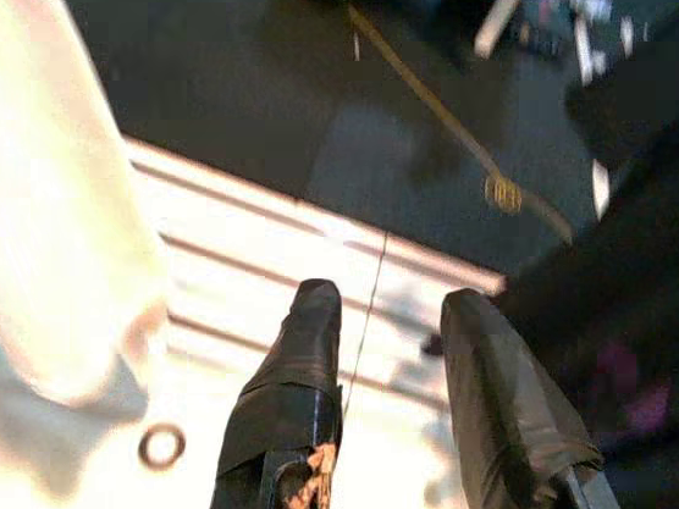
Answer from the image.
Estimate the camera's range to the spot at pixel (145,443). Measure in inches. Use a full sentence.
Looking through the camera, the spot at pixel (145,443) is about 27.9 in away.
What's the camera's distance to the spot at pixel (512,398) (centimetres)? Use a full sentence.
Along the camera's viewing axis, the spot at pixel (512,398) is 6.8 cm out.
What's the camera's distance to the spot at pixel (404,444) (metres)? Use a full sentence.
Seen from the camera, the spot at pixel (404,444) lies at a depth of 0.794 m.
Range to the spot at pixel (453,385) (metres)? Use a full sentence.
Relative to the camera, the spot at pixel (453,385) sits at a depth of 0.089 m.
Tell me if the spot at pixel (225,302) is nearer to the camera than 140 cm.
yep
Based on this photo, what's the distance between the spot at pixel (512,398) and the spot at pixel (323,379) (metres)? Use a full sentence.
The spot at pixel (323,379) lies at a distance from the spot at pixel (512,398) of about 0.027 m.
